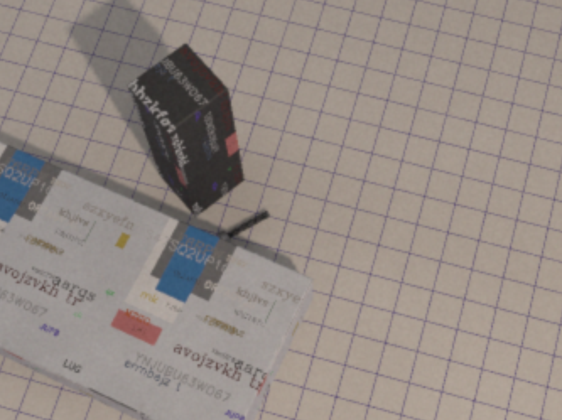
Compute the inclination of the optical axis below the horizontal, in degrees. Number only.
68

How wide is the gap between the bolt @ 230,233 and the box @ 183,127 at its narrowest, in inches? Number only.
0.6

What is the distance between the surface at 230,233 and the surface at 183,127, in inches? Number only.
3.7

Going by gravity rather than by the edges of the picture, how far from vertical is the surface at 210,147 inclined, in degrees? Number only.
0

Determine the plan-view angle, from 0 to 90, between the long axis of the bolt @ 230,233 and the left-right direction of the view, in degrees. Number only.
30

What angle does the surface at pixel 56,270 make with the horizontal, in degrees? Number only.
0

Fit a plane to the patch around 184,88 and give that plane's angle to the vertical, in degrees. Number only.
90

